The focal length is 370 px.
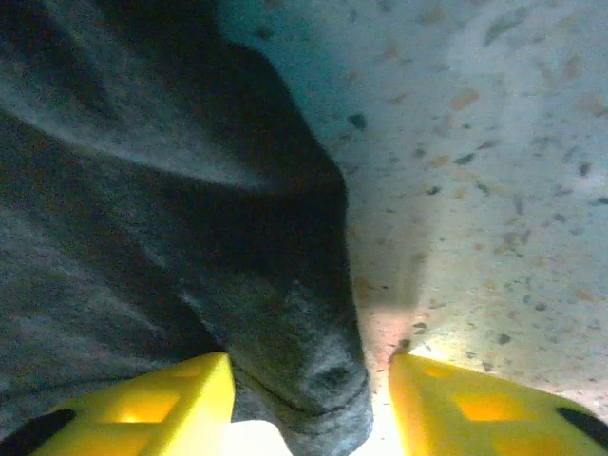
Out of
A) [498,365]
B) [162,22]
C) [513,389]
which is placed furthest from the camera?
[498,365]

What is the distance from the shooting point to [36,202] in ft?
0.22

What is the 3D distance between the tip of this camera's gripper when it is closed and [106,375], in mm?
53

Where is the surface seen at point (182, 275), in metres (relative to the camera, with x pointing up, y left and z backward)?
(-0.009, 0.024, -0.074)

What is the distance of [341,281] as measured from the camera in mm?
71

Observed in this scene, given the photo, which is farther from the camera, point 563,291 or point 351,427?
point 351,427

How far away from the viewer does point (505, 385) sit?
0.07 metres

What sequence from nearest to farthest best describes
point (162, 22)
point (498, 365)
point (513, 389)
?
point (162, 22)
point (513, 389)
point (498, 365)

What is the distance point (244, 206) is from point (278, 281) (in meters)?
0.01

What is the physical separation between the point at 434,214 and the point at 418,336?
0.112 feet

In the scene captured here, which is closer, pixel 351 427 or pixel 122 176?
pixel 122 176

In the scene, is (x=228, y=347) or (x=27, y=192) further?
(x=228, y=347)

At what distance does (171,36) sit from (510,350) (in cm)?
9.1

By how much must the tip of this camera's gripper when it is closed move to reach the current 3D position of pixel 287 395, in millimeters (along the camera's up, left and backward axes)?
(-3, 6, 8)

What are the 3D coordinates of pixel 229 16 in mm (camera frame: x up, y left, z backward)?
(29, 10, -50)

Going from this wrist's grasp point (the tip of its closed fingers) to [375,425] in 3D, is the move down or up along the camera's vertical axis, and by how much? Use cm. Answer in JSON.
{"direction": "down", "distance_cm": 2.4}

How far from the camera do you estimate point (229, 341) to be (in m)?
0.08

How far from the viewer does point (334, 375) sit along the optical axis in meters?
0.08

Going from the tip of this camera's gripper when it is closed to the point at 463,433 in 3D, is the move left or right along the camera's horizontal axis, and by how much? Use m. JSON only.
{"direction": "right", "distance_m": 0.022}

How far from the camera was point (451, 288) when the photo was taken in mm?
74

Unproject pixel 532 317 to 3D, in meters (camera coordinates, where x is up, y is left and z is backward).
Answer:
(-0.018, -0.048, -0.077)

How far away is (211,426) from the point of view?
0.07m

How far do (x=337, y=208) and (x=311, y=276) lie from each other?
13 millimetres

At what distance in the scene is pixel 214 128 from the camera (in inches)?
2.11

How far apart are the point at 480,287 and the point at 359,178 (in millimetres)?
34

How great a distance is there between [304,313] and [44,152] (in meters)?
0.05

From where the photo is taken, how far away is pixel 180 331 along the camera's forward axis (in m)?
0.08
